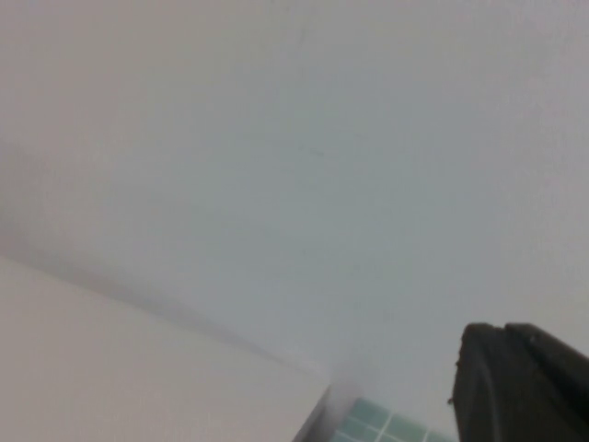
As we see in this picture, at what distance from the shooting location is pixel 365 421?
0.594 metres

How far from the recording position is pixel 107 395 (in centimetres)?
56.1

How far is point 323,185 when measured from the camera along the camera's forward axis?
0.554m

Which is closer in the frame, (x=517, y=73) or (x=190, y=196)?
(x=517, y=73)

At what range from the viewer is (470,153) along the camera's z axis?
1.599 feet

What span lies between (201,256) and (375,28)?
314mm

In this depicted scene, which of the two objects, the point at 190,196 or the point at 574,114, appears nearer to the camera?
the point at 574,114

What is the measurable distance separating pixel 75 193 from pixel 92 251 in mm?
76

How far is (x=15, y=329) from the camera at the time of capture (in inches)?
26.22

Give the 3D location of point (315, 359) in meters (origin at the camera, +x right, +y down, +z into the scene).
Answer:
(0.021, 0.148, 0.620)

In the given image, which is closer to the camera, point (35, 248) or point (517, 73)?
point (517, 73)

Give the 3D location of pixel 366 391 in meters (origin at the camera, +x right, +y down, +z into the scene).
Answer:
(0.076, 0.179, 0.604)

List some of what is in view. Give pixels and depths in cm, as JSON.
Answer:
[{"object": "cloth", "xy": [386, 428], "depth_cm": 58.5}]

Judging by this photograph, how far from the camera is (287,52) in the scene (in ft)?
1.729

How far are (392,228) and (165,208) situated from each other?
0.266m

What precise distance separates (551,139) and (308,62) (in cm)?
22.1

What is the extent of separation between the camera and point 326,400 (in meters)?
0.627

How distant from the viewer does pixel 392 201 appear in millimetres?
530
